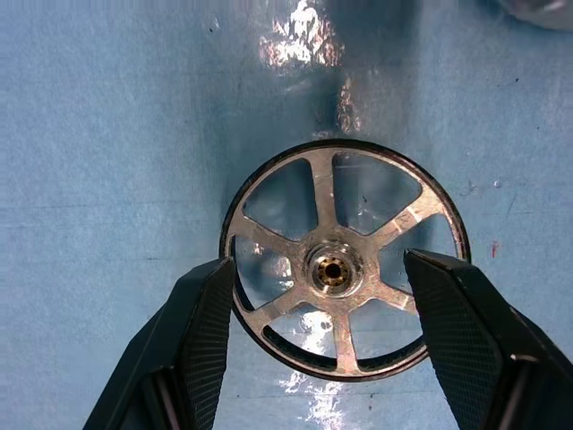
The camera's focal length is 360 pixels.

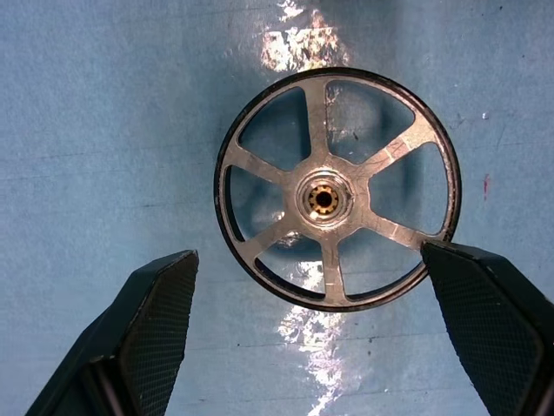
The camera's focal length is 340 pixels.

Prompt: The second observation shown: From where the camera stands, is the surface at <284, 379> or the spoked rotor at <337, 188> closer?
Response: The spoked rotor at <337, 188>

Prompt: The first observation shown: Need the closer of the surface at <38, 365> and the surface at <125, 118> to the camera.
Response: The surface at <125, 118>

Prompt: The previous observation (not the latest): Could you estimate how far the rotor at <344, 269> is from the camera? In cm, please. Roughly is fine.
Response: 11 centimetres

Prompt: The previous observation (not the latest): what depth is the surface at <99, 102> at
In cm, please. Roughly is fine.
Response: 13 centimetres

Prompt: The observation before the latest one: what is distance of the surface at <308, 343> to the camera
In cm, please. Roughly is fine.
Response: 16 centimetres

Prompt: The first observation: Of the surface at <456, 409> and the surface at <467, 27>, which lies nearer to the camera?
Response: The surface at <456, 409>

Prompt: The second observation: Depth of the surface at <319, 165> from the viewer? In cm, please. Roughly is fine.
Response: 11 centimetres

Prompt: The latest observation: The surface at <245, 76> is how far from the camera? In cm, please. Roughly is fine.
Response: 13 centimetres

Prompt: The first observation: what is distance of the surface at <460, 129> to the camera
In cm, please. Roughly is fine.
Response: 12 centimetres

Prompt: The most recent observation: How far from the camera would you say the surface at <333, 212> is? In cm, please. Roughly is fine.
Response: 12 centimetres

